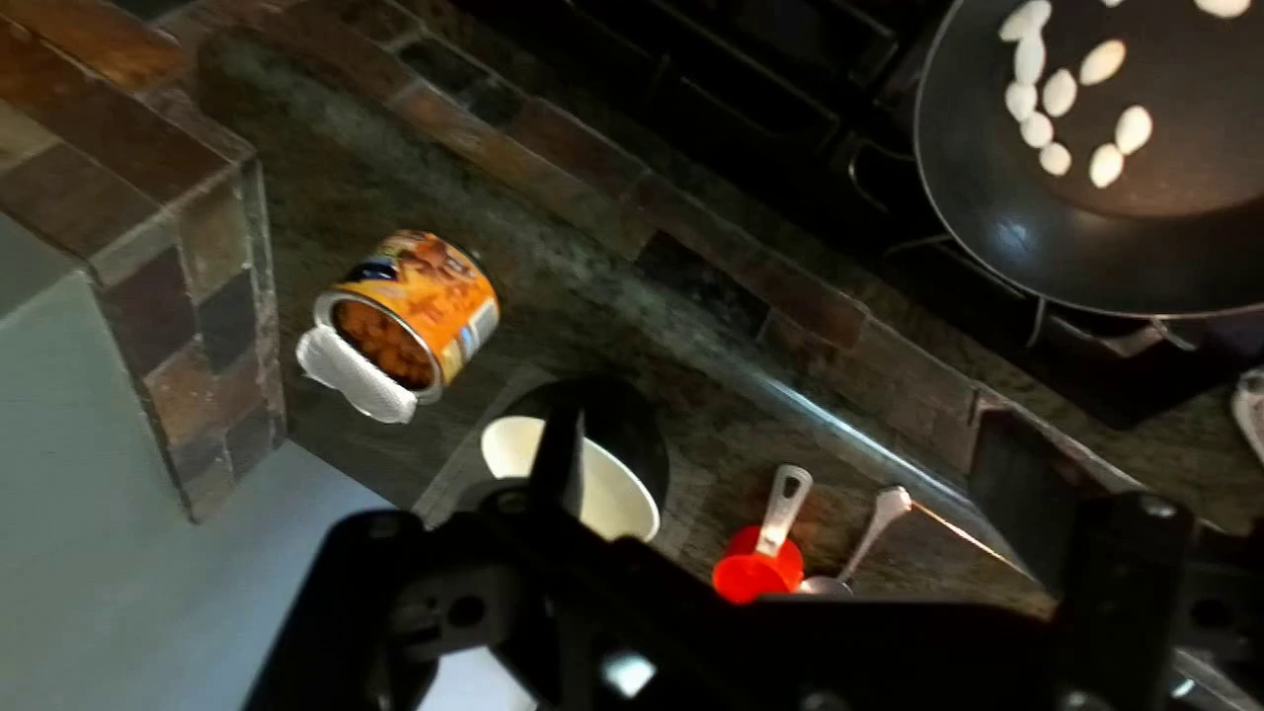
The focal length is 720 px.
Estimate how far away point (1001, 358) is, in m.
0.519
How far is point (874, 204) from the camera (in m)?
0.458
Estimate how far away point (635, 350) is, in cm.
41.5
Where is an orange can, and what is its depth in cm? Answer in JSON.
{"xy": [434, 297], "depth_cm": 39.5}
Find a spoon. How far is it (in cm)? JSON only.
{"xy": [873, 530], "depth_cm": 43.2}
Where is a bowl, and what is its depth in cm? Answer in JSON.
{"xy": [621, 499], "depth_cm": 42.7}
